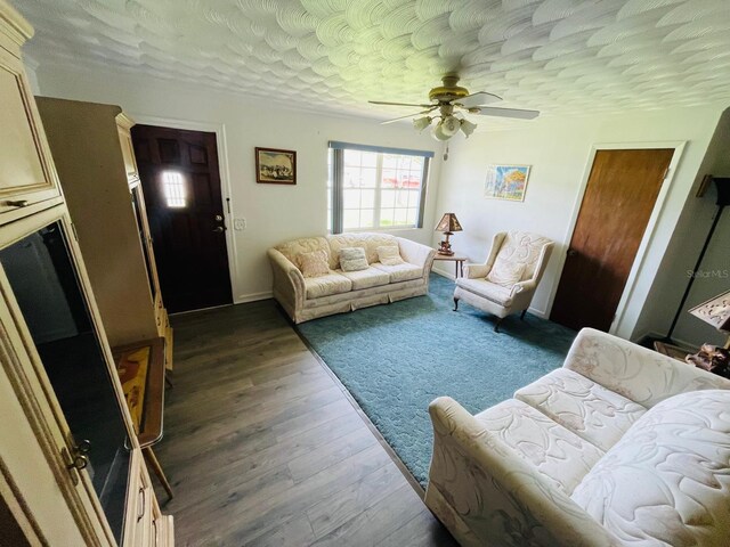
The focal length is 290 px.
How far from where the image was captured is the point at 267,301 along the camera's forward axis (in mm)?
3762

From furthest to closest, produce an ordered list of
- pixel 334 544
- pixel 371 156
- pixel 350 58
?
pixel 371 156, pixel 350 58, pixel 334 544

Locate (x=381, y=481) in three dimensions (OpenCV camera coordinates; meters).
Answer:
(0.09, 1.18, 1.64)

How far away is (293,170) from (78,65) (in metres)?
1.93

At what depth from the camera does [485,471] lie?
1.07 metres

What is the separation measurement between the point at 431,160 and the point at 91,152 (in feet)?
14.1

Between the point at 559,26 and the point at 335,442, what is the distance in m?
2.55

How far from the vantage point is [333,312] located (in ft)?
11.3

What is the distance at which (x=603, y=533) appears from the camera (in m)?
0.80

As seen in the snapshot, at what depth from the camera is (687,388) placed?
1.50m

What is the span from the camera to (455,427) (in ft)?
3.87

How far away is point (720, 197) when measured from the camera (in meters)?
2.67

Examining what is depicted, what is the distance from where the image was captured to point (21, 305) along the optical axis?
56 centimetres

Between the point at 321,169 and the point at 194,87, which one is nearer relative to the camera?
the point at 194,87

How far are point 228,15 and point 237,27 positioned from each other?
0.12 m

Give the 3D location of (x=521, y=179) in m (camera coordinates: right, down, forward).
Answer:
(2.03, -1.22, 3.73)

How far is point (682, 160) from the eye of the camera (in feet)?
8.42

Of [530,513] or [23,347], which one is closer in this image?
[23,347]

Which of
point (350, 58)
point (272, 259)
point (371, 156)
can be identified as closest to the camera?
point (350, 58)

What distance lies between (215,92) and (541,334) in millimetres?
4341

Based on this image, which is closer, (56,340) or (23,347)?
(23,347)

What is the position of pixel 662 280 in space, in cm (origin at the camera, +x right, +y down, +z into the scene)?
(308, 8, 299)

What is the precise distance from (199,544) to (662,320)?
181 inches
